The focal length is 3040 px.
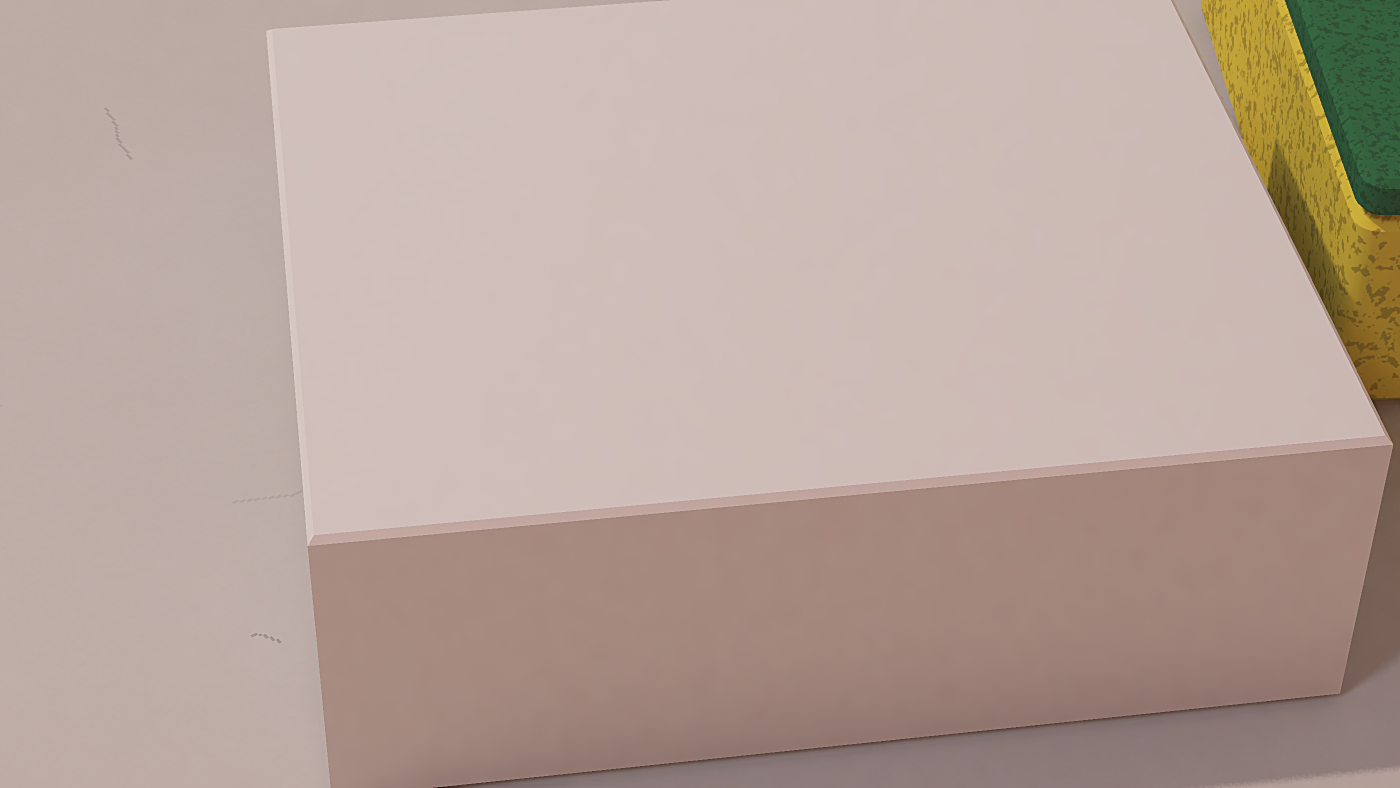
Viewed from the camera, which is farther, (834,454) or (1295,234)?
(1295,234)

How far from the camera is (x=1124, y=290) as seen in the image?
37.3cm

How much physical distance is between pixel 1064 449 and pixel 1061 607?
0.02 metres

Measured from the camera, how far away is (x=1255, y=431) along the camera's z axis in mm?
353

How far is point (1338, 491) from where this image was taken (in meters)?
0.36

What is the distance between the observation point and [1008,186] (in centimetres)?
38.9

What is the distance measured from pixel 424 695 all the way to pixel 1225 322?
0.11 meters

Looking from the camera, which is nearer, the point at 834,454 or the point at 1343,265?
the point at 834,454

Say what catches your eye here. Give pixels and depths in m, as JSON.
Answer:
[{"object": "box", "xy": [798, 383], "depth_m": 0.358}]

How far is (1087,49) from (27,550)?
156 millimetres

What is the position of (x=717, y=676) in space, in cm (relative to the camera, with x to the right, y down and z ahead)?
(0.2, 3.3, 36.0)

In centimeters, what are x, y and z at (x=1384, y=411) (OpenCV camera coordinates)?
(9.5, 0.2, 42.2)

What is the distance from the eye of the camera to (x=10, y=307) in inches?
17.15

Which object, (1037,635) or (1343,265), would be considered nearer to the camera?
(1037,635)

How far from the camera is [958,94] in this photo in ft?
1.33

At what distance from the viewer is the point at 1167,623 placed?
0.37 m

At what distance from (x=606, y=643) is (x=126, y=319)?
0.11m

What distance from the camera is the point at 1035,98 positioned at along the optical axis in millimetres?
404
